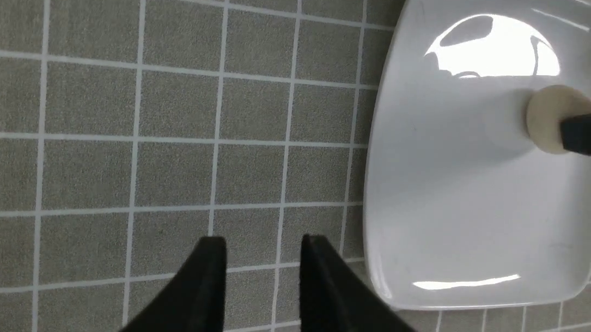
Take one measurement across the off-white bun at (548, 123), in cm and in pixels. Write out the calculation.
Physical size ≈ 4.6 cm
Edges: (536, 145), (571, 88)
Apparent size = √((571 - 536)² + (145 - 88)²) = 67 px
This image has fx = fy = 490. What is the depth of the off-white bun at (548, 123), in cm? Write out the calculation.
Distance from the camera = focal length · physical size / apparent size = 490 · 4.6 / 67 = 33.6 cm
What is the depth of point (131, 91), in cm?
27.4
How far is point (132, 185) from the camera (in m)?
0.279
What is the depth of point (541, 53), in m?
0.386
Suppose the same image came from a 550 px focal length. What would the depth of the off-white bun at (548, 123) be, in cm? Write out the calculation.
Distance from the camera = focal length · physical size / apparent size = 550 · 4.6 / 67 = 37.8 cm
